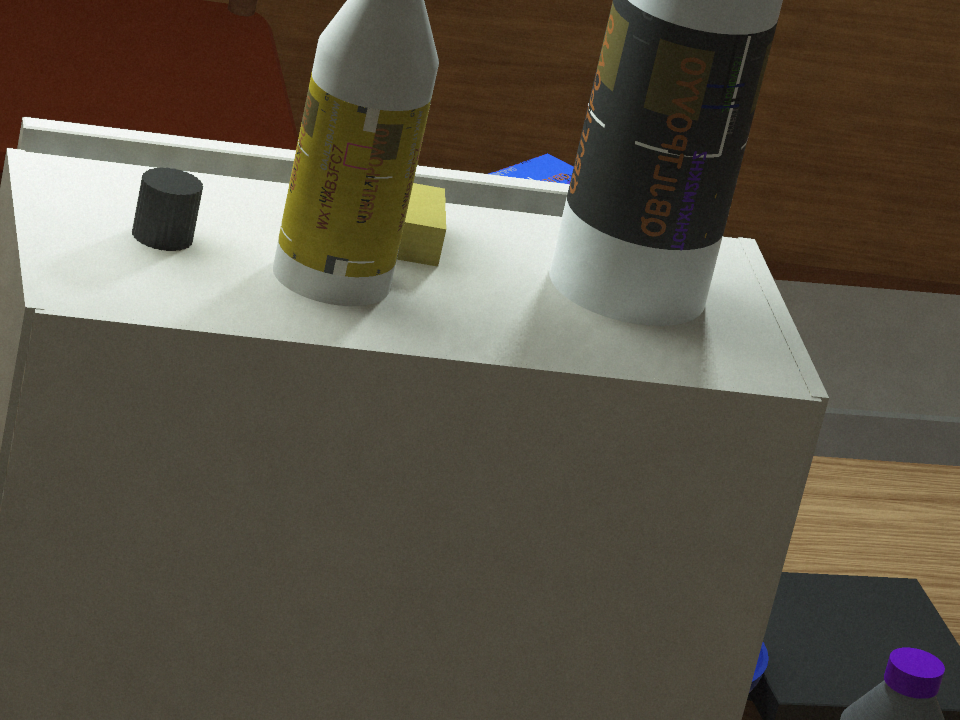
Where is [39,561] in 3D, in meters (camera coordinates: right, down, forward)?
(-0.200, 0.092, 1.870)

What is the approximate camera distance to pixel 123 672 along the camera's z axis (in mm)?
1905

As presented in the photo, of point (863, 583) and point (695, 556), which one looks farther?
point (863, 583)

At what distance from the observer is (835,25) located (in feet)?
16.008

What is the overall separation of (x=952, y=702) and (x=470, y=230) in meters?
0.569

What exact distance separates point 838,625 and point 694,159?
24.78 inches

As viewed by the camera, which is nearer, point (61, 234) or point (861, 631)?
point (61, 234)

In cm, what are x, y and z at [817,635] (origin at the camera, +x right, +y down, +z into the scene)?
(20.0, 16.3, 244.0)

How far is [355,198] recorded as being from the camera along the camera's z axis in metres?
1.855

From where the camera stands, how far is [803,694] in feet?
7.789

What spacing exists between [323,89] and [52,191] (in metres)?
0.160

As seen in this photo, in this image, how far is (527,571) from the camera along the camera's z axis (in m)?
1.912

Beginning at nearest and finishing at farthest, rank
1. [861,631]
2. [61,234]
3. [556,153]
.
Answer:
[61,234] → [861,631] → [556,153]

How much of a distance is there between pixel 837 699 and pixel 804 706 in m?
0.023

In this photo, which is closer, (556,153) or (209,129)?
(209,129)

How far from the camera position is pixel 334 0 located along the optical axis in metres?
4.772

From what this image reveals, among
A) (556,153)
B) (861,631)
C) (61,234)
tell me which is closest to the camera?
(61,234)

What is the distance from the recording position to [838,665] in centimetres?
241.3

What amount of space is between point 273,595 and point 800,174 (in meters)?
3.124

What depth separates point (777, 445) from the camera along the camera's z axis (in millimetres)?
1900

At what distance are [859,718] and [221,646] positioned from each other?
0.430m

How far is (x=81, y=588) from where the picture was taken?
6.169ft

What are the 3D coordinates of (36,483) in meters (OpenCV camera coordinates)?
(-0.200, 0.056, 1.851)
